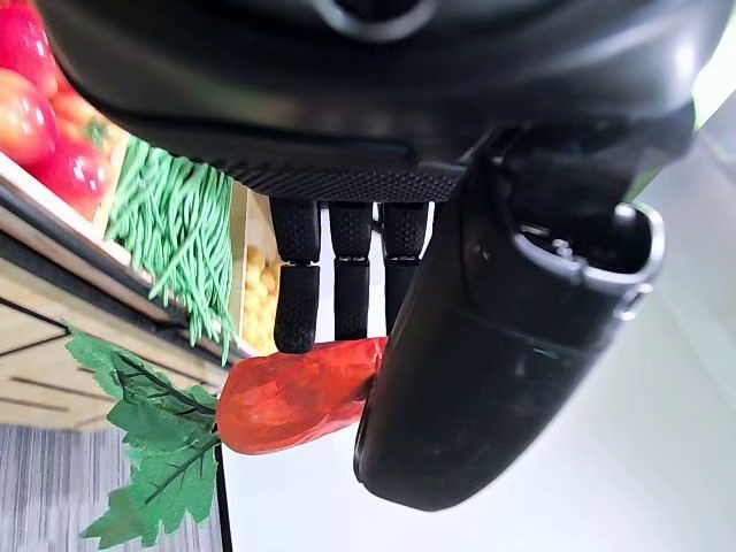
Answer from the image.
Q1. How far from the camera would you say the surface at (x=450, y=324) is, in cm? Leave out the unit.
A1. 6.2

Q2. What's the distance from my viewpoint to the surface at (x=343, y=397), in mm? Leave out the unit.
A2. 129

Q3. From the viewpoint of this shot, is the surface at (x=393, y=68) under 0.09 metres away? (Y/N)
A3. Y.

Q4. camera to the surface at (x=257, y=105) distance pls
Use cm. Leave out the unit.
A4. 5.3

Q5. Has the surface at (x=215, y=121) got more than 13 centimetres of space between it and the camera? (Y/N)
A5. N.

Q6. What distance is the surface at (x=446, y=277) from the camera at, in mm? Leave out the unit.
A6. 61

